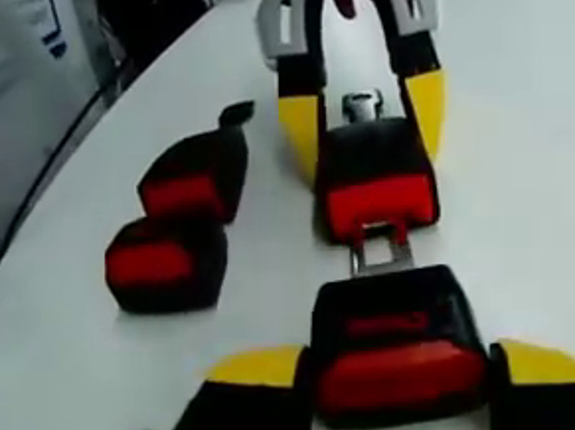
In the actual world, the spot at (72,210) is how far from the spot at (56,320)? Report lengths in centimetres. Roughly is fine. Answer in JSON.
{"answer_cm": 11}

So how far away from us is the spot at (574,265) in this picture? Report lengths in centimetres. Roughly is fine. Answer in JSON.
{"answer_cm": 13}

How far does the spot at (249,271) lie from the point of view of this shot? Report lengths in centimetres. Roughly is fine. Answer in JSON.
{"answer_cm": 18}

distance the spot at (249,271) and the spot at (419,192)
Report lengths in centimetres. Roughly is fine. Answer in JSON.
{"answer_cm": 8}

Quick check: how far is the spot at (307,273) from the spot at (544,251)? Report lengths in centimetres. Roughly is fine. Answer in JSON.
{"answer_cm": 10}

